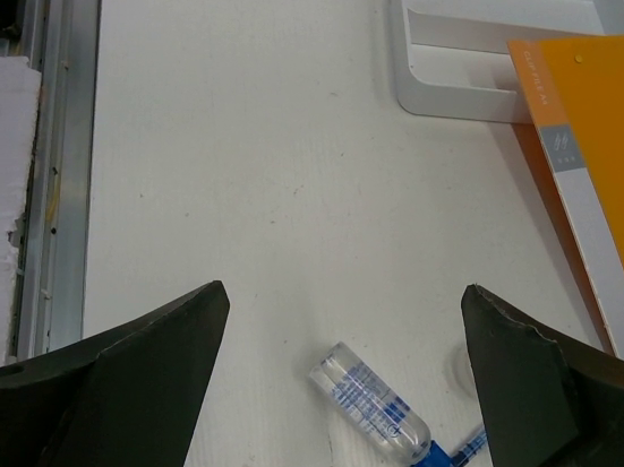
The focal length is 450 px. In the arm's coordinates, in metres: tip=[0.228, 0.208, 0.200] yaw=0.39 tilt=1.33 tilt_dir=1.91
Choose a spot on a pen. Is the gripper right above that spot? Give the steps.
Pen: at (463, 457)
Going straight down, the gripper lands at: (298, 378)
Gap right in the image: about 0.118 m
Gap up in the image: about -0.051 m
Image right, in the arm's axes = (cos(yaw), sin(yaw)) = (cos(0.39), sin(0.39)) = (0.925, 0.380)
Image up, in the arm's axes = (-sin(yaw), cos(yaw)) = (-0.380, 0.925)
Move = gap right * image right + gap up * image up = 0.118 * (0.925, 0.380) + (-0.051) * (-0.380, 0.925) = (0.129, -0.002) m
Goal = tip + move = (0.228, 0.208) + (0.129, -0.002) = (0.357, 0.206) m
Length of the move = sqrt(0.129^2 + (-0.002)^2) = 0.129 m
Lined up (within 0.02 m)? 0.129 >= 0.02, so no
